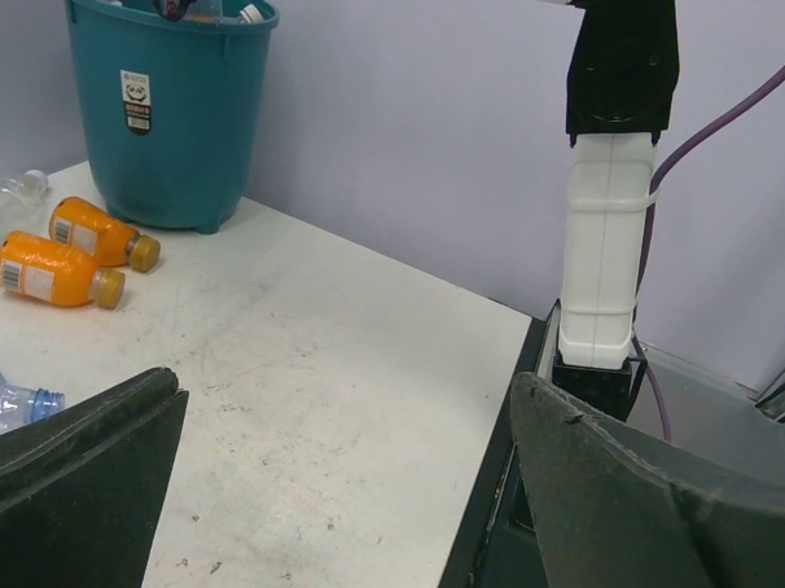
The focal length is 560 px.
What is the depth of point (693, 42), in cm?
59.8
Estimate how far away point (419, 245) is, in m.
0.853
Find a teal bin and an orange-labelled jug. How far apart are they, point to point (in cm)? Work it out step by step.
Teal bin: at (169, 74), depth: about 59.2 cm
Orange-labelled jug: at (47, 271), depth: about 56.1 cm
Gap across the image: about 23.9 cm
Depth gap = 59.2 - 56.1 = 3.1 cm
Straight-line distance = sqrt(gap across the image^2 + depth gap^2) = sqrt(23.9^2 + 3.1^2) = 24.1 cm
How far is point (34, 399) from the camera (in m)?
0.460
